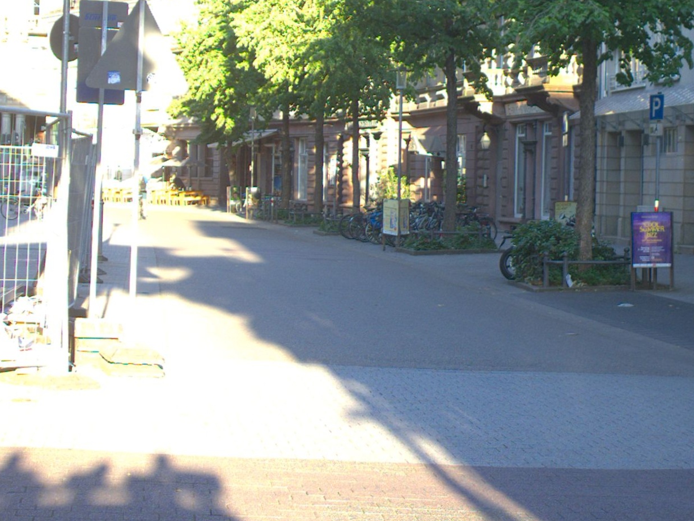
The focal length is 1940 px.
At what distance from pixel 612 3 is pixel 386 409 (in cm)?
1663

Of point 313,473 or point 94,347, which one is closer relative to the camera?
point 313,473

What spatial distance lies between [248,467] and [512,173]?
53518mm

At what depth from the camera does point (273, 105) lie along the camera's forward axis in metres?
77.2

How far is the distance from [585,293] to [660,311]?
4.42 m

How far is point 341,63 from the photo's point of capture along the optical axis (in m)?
57.3

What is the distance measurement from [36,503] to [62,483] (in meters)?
0.59

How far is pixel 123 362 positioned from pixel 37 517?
21.5 feet

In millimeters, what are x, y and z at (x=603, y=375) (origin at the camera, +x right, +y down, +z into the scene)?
(2320, 1038, 17625)

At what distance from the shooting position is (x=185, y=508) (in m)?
9.21

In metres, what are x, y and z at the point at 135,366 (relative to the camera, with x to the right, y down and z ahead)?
(-1.65, 0.82, 15.07)

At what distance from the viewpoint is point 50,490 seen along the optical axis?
31.5 feet

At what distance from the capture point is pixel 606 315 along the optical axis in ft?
86.6

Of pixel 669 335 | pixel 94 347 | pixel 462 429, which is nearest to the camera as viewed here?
pixel 462 429

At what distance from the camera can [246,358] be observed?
17.6m

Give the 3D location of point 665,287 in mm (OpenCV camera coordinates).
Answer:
(5184, 433, 31758)

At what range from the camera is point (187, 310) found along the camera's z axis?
23.4m

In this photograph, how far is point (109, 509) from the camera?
9205 mm

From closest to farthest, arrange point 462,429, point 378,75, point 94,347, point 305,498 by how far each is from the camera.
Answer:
1. point 305,498
2. point 462,429
3. point 94,347
4. point 378,75

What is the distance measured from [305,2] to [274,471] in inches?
1955

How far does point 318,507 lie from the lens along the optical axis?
9.54m

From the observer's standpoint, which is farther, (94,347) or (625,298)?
(625,298)

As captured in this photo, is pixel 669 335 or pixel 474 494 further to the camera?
pixel 669 335
